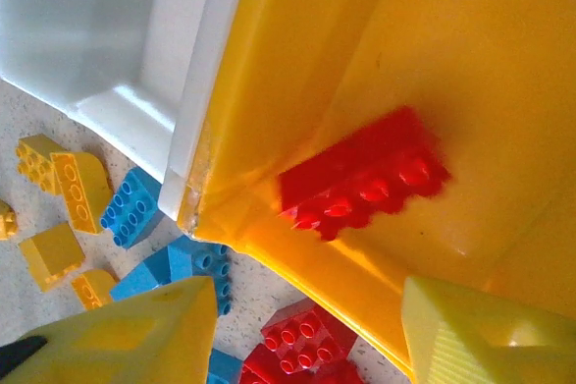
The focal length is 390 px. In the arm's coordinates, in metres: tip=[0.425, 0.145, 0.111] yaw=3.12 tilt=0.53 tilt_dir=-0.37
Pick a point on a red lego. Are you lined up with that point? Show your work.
Red lego: at (387, 163)
Where the gripper would land: (384, 204)
Gap right in the picture ~ 0.002 m
Gap up in the picture ~ 0.017 m
Picture right, in the arm's axes = (cos(yaw), sin(yaw)) = (cos(3.12), sin(3.12)) = (-1.000, 0.022)
Picture up, in the arm's axes = (-sin(yaw), cos(yaw)) = (-0.022, -1.000)
Move = gap right * picture right + gap up * picture up = 0.002 * (-1.000, 0.022) + 0.017 * (-0.022, -1.000) = (-0.002, -0.017) m
New position = tip + move = (0.425, 0.145) + (-0.002, -0.017) = (0.423, 0.128) m
Distance to move = sqrt((-0.002)**2 + (-0.017)**2) = 0.017 m
Lined up (within 0.02 m)? 0.017 < 0.02, so yes
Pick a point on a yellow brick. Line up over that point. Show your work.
Yellow brick: at (53, 253)
Where the gripper would land: (384, 204)
Gap right in the picture ~ -0.296 m
Gap up in the picture ~ -0.115 m
Picture right, in the arm's axes = (cos(yaw), sin(yaw)) = (cos(3.12), sin(3.12)) = (-1.000, 0.022)
Picture up, in the arm's axes = (-sin(yaw), cos(yaw)) = (-0.022, -1.000)
Move = gap right * picture right + gap up * picture up = -0.296 * (-1.000, 0.022) + (-0.115) * (-0.022, -1.000) = (0.299, 0.108) m
New position = tip + move = (0.425, 0.145) + (0.299, 0.108) = (0.724, 0.253) m
Distance to move = sqrt(0.299**2 + 0.108**2) = 0.318 m
Lined up before the move (within 0.02 m)? 0.318 >= 0.02, so no
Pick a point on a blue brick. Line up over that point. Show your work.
Blue brick: at (131, 216)
Where the gripper would land: (384, 204)
Gap right in the picture ~ -0.180 m
Gap up in the picture ~ -0.054 m
Picture right, in the arm's axes = (cos(yaw), sin(yaw)) = (cos(3.12), sin(3.12)) = (-1.000, 0.022)
Picture up, in the arm's axes = (-sin(yaw), cos(yaw)) = (-0.022, -1.000)
Move = gap right * picture right + gap up * picture up = -0.180 * (-1.000, 0.022) + (-0.054) * (-0.022, -1.000) = (0.181, 0.050) m
New position = tip + move = (0.425, 0.145) + (0.181, 0.050) = (0.606, 0.195) m
Distance to move = sqrt(0.181**2 + 0.050**2) = 0.188 m
Lined up before the move (within 0.02 m)? 0.188 >= 0.02, so no
